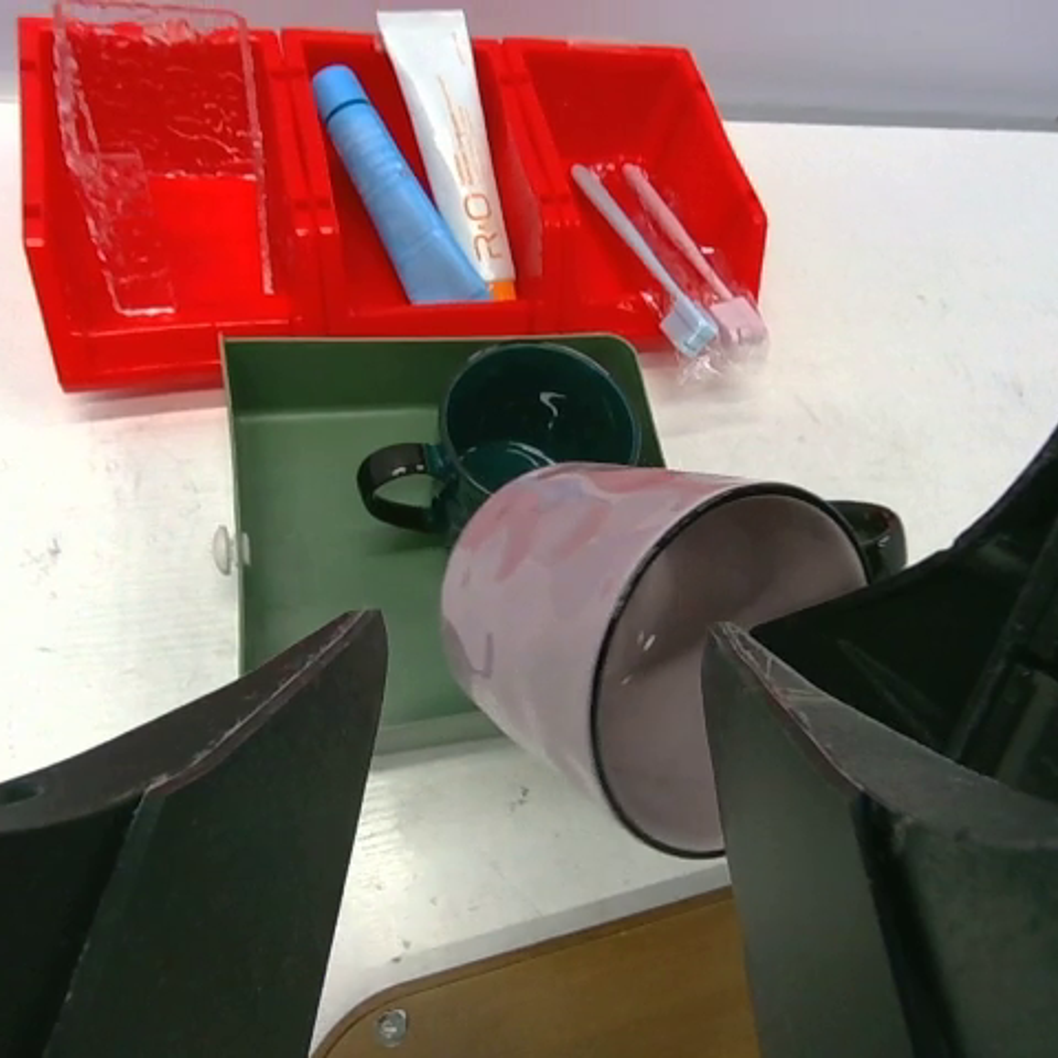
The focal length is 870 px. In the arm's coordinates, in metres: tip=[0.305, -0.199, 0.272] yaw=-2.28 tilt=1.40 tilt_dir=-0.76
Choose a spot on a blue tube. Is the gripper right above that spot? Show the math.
Blue tube: pixel (433, 265)
Where the gripper would land: (408, 861)
Offset right in the picture: about -0.020 m, after correcting for the viewing angle (in raw pixels, the point is right of the landing spot)
Offset up in the picture: about 0.291 m
Picture right, in the arm's axes = (cos(yaw), sin(yaw)) = (cos(-2.28), sin(-2.28)) = (-0.651, -0.759)
Picture up, in the arm's axes = (-sin(yaw), cos(yaw)) = (0.759, -0.651)
Move = offset right * picture right + offset up * picture up = -0.020 * (-0.651, -0.759) + 0.291 * (0.759, -0.651) = (0.234, -0.174) m
Goal = tip + move = (0.305, -0.199) + (0.234, -0.174) = (0.539, -0.373) m
Distance to move = sqrt(0.234^2 + (-0.174)^2) = 0.292 m
Lined up (within 0.02 m)? 0.292 >= 0.02, so no
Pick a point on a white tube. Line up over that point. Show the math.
White tube: pixel (428, 42)
Where the gripper would land: (408, 861)
Offset right in the picture: about -0.039 m, after correcting for the viewing angle (in raw pixels, the point is right of the landing spot)
Offset up in the picture: about 0.399 m
Picture right, in the arm's axes = (cos(yaw), sin(yaw)) = (cos(-2.28), sin(-2.28)) = (-0.651, -0.759)
Picture up, in the arm's axes = (-sin(yaw), cos(yaw)) = (0.759, -0.651)
Move = offset right * picture right + offset up * picture up = -0.039 * (-0.651, -0.759) + 0.399 * (0.759, -0.651) = (0.328, -0.230) m
Goal = tip + move = (0.305, -0.199) + (0.328, -0.230) = (0.633, -0.429) m
Distance to move = sqrt(0.328^2 + (-0.230)^2) = 0.401 m
Lined up already (within 0.02 m)? 0.401 >= 0.02, so no
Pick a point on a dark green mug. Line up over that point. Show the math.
Dark green mug: pixel (525, 406)
Where the gripper would land: (408, 861)
Offset right in the picture: about 0.031 m
Offset up in the picture: about 0.202 m
Picture right, in the arm's axes = (cos(yaw), sin(yaw)) = (cos(-2.28), sin(-2.28)) = (-0.651, -0.759)
Picture up, in the arm's axes = (-sin(yaw), cos(yaw)) = (0.759, -0.651)
Move = offset right * picture right + offset up * picture up = 0.031 * (-0.651, -0.759) + 0.202 * (0.759, -0.651) = (0.133, -0.155) m
Goal = tip + move = (0.305, -0.199) + (0.133, -0.155) = (0.438, -0.354) m
Distance to move = sqrt(0.133^2 + (-0.155)^2) = 0.204 m
Lined up already (within 0.02 m)? 0.204 >= 0.02, so no
